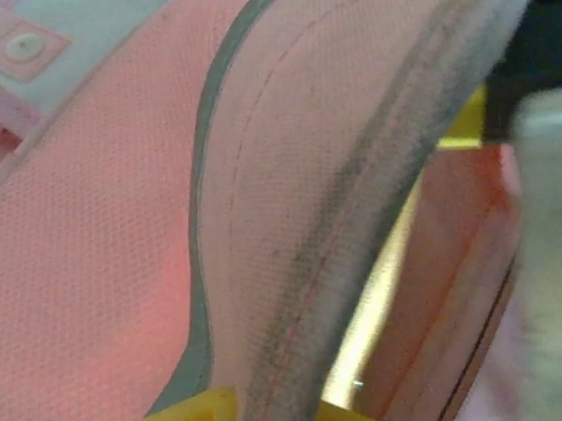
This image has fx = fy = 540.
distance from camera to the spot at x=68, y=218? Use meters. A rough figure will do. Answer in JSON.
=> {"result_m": 0.18}
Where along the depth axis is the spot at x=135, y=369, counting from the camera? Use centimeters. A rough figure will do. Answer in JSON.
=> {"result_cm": 16}
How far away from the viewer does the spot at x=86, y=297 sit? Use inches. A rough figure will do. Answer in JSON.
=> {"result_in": 7}
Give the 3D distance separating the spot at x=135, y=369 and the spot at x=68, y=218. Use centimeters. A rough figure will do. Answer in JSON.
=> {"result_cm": 6}
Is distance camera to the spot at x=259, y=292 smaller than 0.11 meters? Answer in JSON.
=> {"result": true}
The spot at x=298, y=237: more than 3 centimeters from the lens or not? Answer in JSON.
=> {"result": true}
